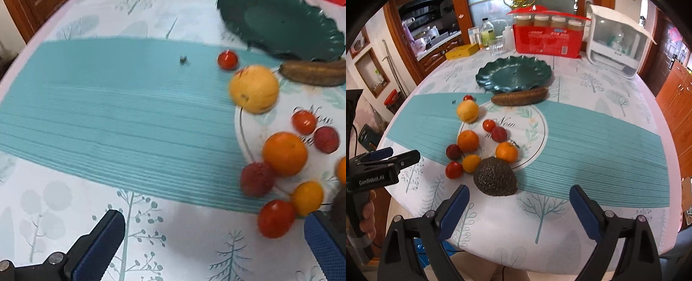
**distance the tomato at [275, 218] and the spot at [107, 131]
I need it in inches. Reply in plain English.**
About 7.8 in.

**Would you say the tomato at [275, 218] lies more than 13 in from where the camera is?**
no

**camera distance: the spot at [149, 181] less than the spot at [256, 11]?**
yes

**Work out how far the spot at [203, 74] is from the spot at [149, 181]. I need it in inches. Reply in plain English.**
Best guess: 6.0 in.

